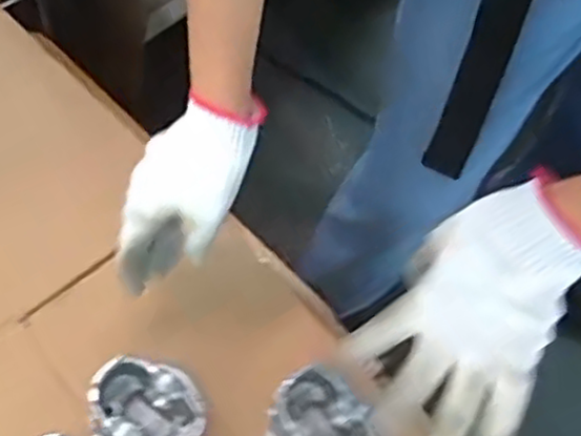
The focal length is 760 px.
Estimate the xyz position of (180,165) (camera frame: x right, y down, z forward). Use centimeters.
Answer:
(-7.6, -3.6, 51.5)

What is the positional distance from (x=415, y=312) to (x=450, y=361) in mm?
37

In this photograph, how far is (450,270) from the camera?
0.480 metres

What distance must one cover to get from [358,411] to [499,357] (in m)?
0.129

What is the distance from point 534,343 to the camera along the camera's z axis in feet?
1.555

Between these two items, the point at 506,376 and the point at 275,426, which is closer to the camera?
the point at 506,376

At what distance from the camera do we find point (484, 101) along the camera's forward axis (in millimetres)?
554

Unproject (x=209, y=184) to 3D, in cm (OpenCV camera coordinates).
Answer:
(-5.4, -2.3, 50.6)

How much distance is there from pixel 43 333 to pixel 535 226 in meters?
0.376

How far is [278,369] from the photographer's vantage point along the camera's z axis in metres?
0.626

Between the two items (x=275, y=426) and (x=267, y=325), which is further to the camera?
(x=267, y=325)

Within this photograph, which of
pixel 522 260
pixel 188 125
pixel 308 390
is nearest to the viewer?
pixel 522 260

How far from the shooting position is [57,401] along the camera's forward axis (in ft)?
2.077

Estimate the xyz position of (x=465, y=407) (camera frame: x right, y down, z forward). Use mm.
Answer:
(108, 116, 475)

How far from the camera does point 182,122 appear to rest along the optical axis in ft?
1.737

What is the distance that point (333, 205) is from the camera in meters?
0.793

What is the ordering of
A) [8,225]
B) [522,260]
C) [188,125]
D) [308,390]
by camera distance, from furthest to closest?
1. [8,225]
2. [308,390]
3. [188,125]
4. [522,260]

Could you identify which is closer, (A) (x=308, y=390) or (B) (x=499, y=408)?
(B) (x=499, y=408)

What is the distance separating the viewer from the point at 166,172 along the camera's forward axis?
0.515 metres

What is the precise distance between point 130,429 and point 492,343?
0.250m

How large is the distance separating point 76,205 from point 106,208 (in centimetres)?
2.9

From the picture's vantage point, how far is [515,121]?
2.080 ft

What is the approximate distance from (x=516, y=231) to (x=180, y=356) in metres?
0.288
